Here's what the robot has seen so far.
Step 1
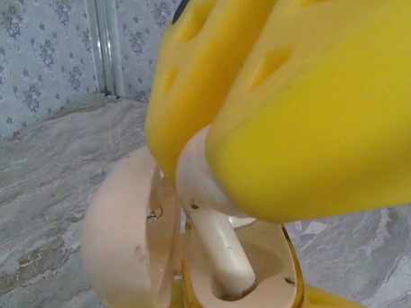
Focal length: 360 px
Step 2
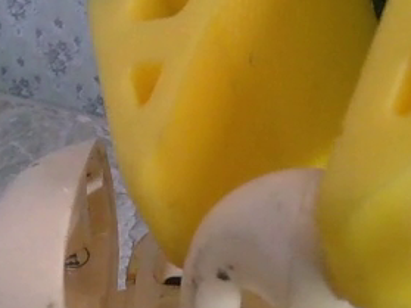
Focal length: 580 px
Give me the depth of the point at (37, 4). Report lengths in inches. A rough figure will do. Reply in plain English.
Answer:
Somewhere near 29 in.
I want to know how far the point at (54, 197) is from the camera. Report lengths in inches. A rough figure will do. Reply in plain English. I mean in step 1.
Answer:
It's about 19 in away.
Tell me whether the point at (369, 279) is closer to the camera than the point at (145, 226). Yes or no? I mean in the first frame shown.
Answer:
no
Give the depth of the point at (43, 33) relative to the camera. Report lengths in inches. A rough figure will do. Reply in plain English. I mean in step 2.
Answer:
Around 30 in.
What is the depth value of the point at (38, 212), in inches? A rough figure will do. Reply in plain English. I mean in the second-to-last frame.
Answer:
18 in.
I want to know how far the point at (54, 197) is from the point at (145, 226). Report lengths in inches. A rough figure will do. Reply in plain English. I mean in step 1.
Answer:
The distance is about 18 in.
